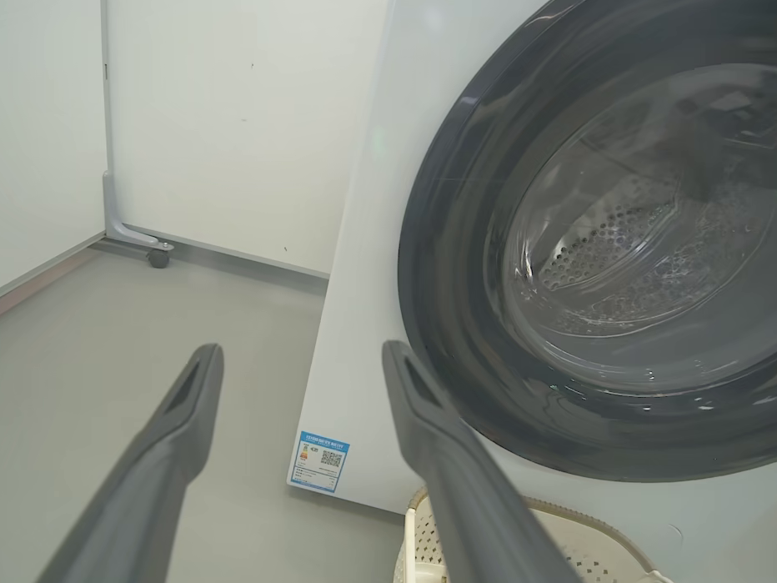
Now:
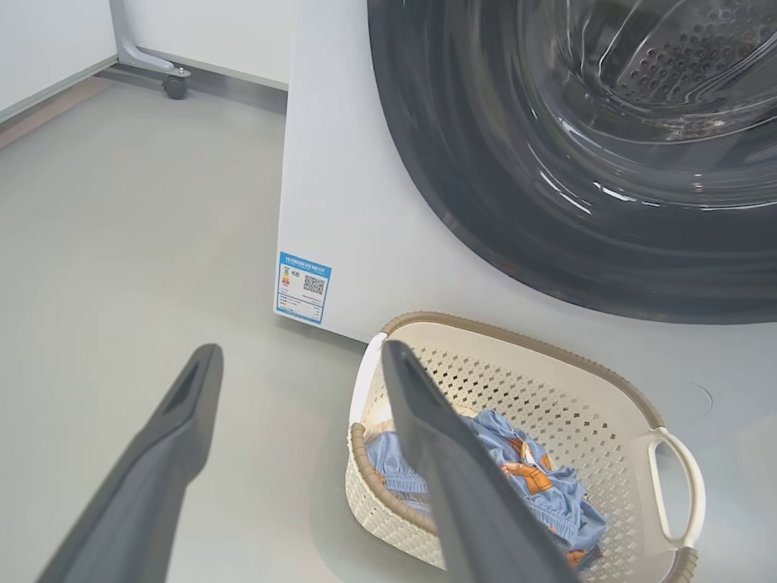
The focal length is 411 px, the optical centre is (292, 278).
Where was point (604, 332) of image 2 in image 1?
[586, 486]
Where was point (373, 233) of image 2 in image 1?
[388, 415]
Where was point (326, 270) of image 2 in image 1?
[344, 446]
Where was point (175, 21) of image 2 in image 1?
[165, 204]
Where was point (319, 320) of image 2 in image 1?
[333, 489]
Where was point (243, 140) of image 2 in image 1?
[228, 306]
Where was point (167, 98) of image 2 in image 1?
[150, 267]
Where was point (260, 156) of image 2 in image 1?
[245, 321]
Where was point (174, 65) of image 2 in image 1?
[159, 240]
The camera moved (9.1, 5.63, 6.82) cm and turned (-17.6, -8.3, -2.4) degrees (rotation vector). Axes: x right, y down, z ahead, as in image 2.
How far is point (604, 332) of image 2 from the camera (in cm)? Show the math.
Match in image 1: (586, 486)
Lens distortion: too large to triangulate
Depth by eye ≈ 35.3 cm
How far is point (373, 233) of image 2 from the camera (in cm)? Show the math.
Match in image 1: (388, 415)
Lens distortion: small
Without the rotation = (388, 415) rotated by (17.6, 8.3, 2.4) degrees = (443, 292)
Shift in x = 443 - 373 = 70 px
Pixels from centre = 443 - 292 = 151 px
Depth = (focal length * move right - pixels from centre * move ahead) / shift = (411 * 9.1 - 151 * 6.82) / 70 = (3740.1 - 1029.82) / 70 = 2710.28 / 70 = 38.7 cm
